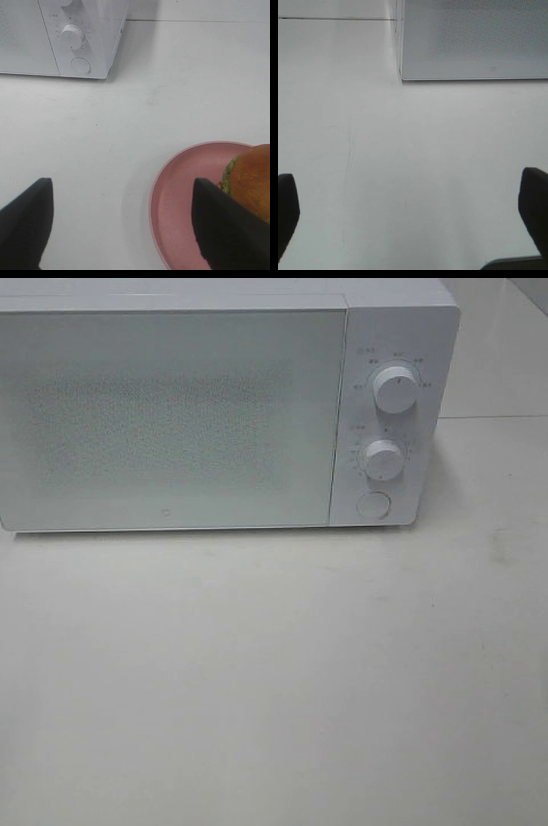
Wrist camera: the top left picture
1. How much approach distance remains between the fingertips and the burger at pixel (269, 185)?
It's 134 millimetres.
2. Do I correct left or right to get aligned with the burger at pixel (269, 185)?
Easy: right.
